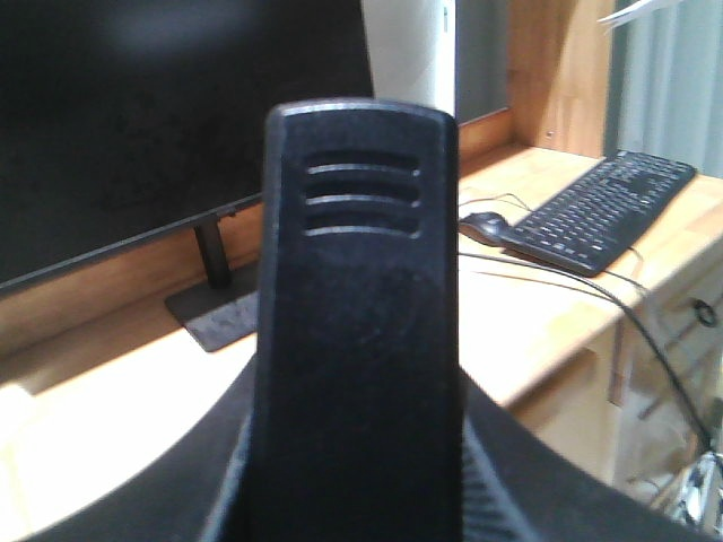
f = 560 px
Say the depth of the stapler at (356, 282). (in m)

0.089 m

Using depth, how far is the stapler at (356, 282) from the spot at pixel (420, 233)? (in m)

0.014 m

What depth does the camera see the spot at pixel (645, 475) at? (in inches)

38.6 in

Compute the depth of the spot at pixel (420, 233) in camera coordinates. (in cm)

9.3 cm

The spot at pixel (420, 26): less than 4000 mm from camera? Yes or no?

Yes

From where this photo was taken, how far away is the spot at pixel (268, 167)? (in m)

0.093 m

